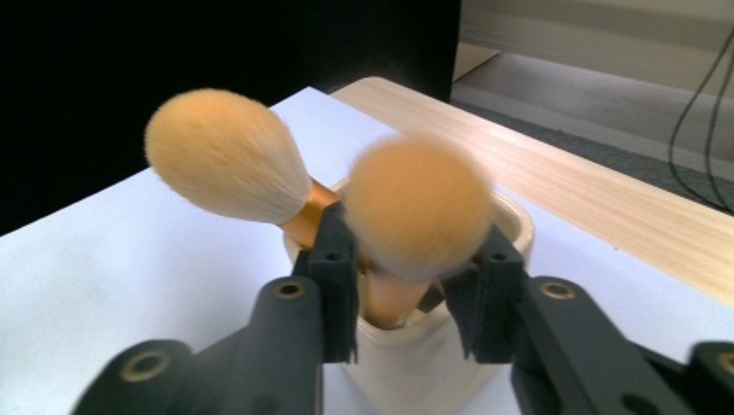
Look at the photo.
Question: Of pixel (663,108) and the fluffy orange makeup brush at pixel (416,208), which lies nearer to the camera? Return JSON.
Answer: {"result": "fluffy orange makeup brush at pixel (416,208)"}

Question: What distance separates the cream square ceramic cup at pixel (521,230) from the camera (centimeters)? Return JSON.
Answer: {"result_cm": 13.8}

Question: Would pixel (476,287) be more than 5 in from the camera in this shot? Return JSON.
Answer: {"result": false}

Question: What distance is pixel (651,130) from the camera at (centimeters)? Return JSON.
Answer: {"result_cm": 127.0}

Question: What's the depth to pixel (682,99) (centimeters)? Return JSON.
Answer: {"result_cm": 131.1}

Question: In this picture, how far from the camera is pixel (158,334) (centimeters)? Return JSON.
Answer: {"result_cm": 25.8}

